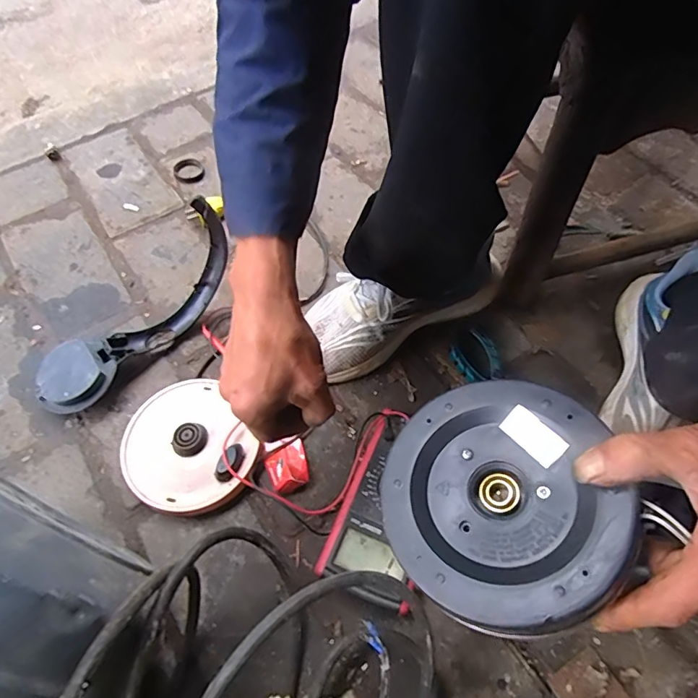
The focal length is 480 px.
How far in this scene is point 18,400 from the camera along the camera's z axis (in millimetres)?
567

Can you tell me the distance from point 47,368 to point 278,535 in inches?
12.55

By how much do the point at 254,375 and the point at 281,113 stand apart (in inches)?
7.13

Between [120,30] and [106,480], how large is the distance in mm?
1375

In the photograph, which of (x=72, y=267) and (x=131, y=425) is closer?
(x=131, y=425)

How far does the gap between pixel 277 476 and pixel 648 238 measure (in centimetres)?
55.3

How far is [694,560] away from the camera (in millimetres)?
251

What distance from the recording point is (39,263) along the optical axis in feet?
2.21

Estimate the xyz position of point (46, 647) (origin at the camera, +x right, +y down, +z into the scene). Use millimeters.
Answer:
(-163, 161, 260)

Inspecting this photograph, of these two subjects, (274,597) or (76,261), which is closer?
(274,597)

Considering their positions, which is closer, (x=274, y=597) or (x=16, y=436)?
(x=274, y=597)

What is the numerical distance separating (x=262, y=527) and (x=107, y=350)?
0.27 m

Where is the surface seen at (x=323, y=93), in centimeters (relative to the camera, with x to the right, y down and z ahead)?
(-1.9, -18.5, 35.0)

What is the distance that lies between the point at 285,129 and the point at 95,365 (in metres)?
0.36

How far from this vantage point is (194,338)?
0.59 meters

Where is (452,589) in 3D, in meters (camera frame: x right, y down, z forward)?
(0.060, 0.138, 0.277)

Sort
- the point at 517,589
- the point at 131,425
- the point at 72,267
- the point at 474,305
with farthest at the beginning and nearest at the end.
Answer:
the point at 72,267 > the point at 474,305 > the point at 131,425 > the point at 517,589

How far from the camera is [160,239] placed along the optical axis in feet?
2.25

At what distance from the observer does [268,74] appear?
0.32 metres

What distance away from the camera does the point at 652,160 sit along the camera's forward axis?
2.580 feet

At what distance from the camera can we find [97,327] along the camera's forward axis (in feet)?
2.02

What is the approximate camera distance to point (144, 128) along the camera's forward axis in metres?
0.82

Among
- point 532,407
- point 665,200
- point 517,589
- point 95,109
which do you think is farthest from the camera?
point 95,109
